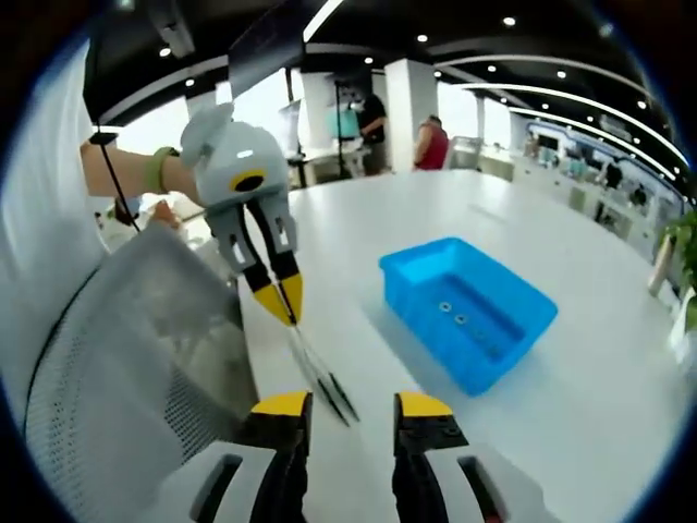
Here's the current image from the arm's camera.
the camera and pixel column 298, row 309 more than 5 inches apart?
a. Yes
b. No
a. Yes

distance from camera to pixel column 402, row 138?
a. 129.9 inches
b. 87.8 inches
a. 129.9 inches

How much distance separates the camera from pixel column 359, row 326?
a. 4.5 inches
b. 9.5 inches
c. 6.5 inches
b. 9.5 inches

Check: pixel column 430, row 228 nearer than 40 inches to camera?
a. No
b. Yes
b. Yes

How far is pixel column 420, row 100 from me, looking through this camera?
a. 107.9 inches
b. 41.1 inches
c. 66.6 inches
a. 107.9 inches

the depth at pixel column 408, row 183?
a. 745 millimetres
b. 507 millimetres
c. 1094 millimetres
a. 745 millimetres

